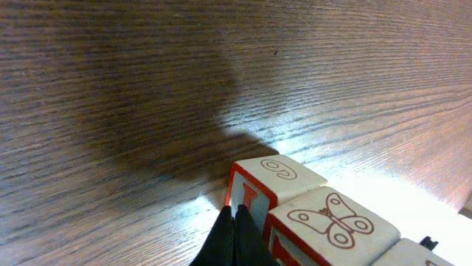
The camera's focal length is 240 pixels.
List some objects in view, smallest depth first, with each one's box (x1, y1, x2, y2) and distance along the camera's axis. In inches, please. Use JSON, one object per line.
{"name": "wooden toy block", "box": [267, 187, 400, 266], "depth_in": 2.9}
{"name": "wooden toy block", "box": [226, 155, 327, 242], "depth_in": 3.5}

